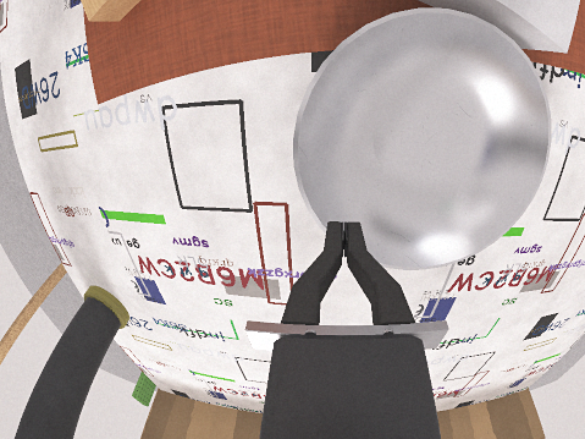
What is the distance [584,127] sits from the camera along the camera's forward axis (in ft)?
0.47

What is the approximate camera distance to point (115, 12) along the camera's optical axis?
0.14 meters

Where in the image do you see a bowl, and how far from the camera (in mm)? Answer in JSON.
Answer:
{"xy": [423, 137], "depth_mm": 183}

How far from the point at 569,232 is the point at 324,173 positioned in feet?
1.03

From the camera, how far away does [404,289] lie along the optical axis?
278mm

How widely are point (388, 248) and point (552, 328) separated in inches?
17.87

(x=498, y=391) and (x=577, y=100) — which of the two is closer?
(x=577, y=100)

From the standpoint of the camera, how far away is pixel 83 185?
0.26 metres

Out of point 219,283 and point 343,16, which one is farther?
point 219,283

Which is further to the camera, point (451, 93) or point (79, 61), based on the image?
point (79, 61)

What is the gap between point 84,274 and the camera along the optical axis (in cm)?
36.1

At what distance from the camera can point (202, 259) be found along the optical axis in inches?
11.41

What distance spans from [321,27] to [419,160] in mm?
124

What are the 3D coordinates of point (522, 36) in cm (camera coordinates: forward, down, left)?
(9.8, -11.2, -13.8)

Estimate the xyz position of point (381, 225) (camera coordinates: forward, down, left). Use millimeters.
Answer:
(211, 5, -71)

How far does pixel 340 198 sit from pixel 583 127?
0.26 metres

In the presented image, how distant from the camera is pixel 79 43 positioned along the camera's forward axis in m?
0.17

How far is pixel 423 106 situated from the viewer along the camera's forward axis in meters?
0.17
